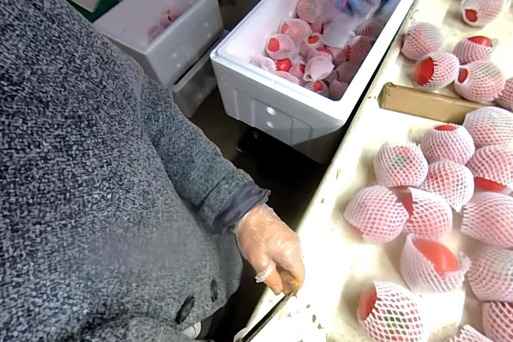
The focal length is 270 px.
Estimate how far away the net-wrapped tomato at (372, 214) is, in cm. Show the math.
Endpoints: (355, 193), (397, 236)
Physical span ≈ 10.2 cm
Apparent span = √((397 − 355)² + (236 − 193)²) = 60 px
Distance from the camera = focal length × physical span ÷ apparent span = 270 × 10.2 ÷ 60 = 45.9 cm
